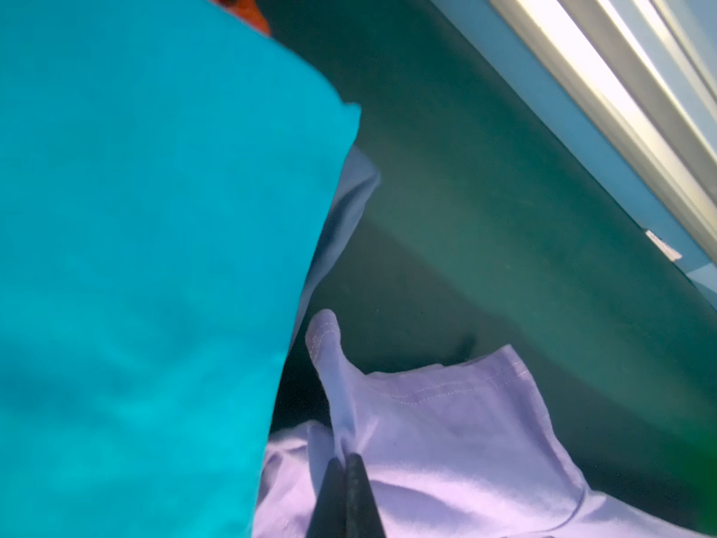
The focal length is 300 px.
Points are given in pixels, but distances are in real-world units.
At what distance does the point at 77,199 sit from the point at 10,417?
61mm

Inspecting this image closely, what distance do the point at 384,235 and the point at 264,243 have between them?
9.8cm

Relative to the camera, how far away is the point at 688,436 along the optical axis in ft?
1.053

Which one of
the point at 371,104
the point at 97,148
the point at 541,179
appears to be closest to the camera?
the point at 97,148

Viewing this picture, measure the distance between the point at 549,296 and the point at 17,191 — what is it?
295mm

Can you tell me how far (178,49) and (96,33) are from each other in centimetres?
2.0

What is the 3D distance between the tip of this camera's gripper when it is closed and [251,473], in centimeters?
4.8

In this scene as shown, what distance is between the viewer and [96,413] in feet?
0.296

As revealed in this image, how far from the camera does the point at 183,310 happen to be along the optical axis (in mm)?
99

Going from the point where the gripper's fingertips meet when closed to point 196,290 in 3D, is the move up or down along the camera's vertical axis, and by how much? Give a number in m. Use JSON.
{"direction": "up", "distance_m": 0.046}

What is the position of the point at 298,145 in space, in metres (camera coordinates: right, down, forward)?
(-0.023, -0.043, 0.112)

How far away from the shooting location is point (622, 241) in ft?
0.874

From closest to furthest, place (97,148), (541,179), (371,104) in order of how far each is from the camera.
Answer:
(97,148)
(371,104)
(541,179)

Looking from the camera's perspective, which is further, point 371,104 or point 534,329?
point 534,329

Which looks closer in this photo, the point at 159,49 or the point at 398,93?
the point at 159,49

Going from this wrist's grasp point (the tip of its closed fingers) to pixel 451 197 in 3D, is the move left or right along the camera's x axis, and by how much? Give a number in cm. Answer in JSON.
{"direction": "right", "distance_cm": 6.7}

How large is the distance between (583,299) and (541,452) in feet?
0.407

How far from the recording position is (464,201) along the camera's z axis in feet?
0.690

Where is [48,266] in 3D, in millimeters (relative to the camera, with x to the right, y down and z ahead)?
(-88, -1, 81)

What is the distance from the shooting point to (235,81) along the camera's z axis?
9.9 cm

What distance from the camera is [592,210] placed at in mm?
253

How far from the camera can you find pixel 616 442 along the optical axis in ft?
0.936

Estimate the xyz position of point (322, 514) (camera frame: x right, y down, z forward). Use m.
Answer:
(-0.008, 0.052, 0.066)

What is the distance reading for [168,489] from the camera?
0.329ft

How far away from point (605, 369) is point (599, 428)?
0.168ft

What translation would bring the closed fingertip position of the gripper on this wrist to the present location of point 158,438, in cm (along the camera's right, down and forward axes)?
(-6.4, 0.1, 0.6)
